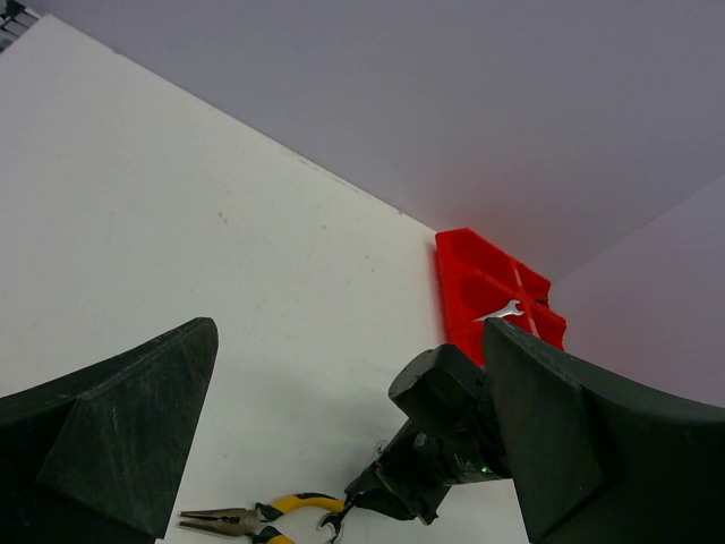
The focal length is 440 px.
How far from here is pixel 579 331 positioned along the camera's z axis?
1.026 m

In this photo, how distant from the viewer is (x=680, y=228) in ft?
3.057

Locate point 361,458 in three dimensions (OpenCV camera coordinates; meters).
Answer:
(-0.005, 0.215, 0.527)

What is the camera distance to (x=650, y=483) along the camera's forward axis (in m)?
0.062

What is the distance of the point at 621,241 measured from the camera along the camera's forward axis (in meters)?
1.031

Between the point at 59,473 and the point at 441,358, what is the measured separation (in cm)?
29.8

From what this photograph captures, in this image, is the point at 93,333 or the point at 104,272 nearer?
the point at 93,333

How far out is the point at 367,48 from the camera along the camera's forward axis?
2.174 feet

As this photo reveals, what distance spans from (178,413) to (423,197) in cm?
81.9

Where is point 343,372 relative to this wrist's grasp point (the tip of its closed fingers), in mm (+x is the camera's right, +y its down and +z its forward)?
(-23, 108, 436)

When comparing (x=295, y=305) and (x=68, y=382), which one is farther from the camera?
(x=295, y=305)

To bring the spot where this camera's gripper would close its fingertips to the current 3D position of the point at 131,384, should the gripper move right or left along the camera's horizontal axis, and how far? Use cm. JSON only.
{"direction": "left", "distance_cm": 4.6}

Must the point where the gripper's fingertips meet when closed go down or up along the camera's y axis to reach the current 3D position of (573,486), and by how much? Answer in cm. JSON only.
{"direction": "down", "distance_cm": 2.4}

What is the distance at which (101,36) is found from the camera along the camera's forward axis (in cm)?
63.2

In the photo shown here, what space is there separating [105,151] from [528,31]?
2.008 ft

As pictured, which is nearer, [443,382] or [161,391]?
[161,391]

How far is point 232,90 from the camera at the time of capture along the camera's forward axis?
703 mm

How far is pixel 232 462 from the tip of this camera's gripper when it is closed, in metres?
0.349

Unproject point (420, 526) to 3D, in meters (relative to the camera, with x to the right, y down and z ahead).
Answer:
(0.066, 0.297, 0.526)

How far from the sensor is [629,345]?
3.020 ft

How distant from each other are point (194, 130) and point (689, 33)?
767mm

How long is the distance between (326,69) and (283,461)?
564mm

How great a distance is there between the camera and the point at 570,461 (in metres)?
0.086

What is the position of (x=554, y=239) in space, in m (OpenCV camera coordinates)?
(0.433, -0.088, 1.010)

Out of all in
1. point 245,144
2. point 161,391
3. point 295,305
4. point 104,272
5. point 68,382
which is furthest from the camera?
point 245,144

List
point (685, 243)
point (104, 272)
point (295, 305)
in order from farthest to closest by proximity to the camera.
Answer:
1. point (685, 243)
2. point (295, 305)
3. point (104, 272)

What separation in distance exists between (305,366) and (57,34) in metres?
0.564
